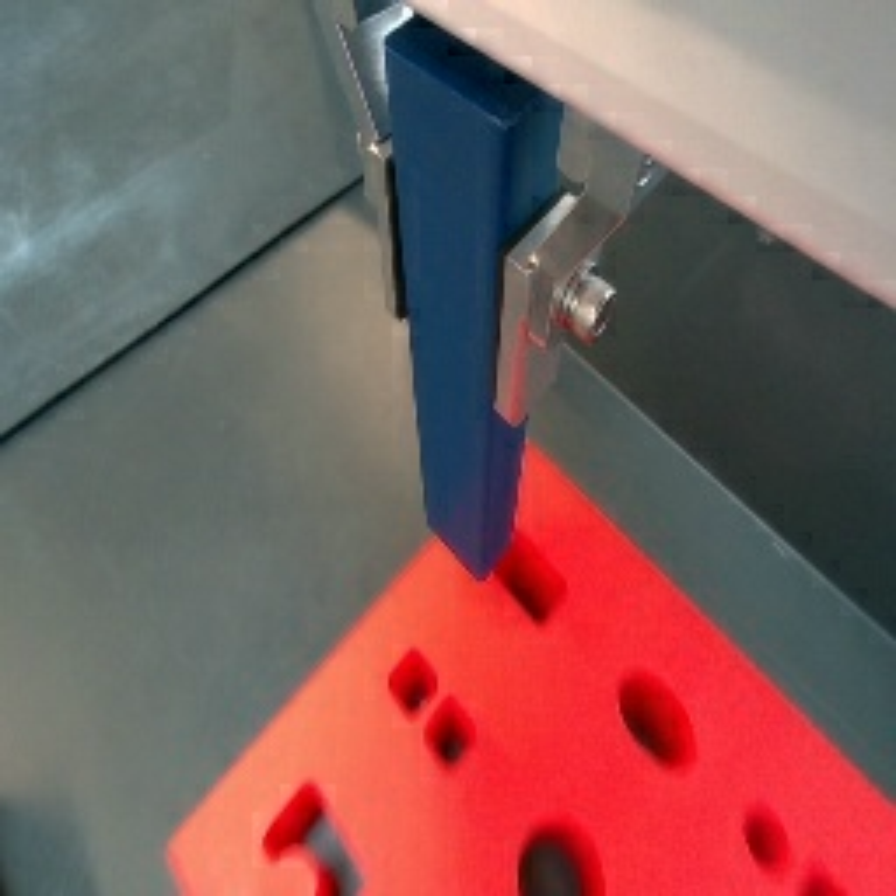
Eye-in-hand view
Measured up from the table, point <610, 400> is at 0 mm.
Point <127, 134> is 74 mm above the table.
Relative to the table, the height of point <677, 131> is 265 mm.
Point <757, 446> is 37 mm above the table.
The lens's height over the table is 307 mm.
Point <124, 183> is 59 mm above the table.
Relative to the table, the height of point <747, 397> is 57 mm.
